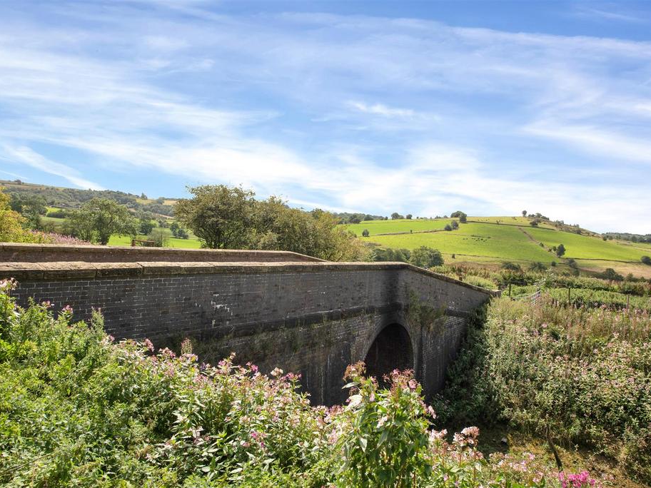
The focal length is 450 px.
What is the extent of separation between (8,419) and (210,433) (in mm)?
1517

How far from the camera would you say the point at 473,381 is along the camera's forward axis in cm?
1364

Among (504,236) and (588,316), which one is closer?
(588,316)

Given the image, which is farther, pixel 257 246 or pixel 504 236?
pixel 504 236

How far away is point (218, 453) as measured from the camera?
3779 mm

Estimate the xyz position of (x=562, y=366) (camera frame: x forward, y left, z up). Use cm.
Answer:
(1266, -660, -342)

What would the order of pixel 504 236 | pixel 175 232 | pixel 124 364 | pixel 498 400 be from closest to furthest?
pixel 124 364, pixel 498 400, pixel 175 232, pixel 504 236

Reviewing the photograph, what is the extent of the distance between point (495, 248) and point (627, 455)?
43717 millimetres

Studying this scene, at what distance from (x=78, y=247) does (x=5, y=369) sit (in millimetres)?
5869

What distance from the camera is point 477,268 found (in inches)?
1329

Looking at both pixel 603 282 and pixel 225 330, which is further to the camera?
pixel 603 282

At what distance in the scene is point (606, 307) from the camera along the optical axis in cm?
1782

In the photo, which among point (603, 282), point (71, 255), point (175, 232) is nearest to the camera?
point (71, 255)

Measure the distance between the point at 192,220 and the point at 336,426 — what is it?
21959 millimetres

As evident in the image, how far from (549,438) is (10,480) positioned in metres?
11.7

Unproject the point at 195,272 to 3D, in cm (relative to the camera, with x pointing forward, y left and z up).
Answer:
(663, 192, -43)

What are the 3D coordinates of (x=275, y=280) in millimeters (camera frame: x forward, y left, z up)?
(8057, 904, -661)

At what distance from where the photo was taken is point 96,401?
149 inches

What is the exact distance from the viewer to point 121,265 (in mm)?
5713

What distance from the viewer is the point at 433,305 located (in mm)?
13130

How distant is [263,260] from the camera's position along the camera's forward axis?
13.7 m

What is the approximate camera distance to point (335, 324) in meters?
9.45

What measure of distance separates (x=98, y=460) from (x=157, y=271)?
3368 mm
